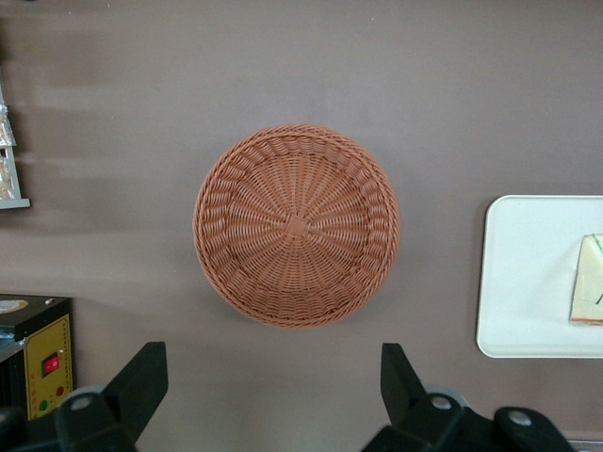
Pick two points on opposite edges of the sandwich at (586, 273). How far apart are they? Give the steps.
Actual size ≈ 14.4 cm
Endpoints: (586, 235), (586, 323)
Size in pixels = 323 - 235 = 88 px
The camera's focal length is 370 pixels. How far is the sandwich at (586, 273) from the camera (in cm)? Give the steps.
Depth = focal length * actual size / size in pixels = 370 * 14.4 / 88 = 60.5 cm
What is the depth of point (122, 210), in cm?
57.3
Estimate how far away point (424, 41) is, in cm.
53.1
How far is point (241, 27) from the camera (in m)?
0.531
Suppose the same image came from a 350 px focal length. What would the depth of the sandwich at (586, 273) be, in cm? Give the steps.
Depth = focal length * actual size / size in pixels = 350 * 14.4 / 88 = 57.3 cm
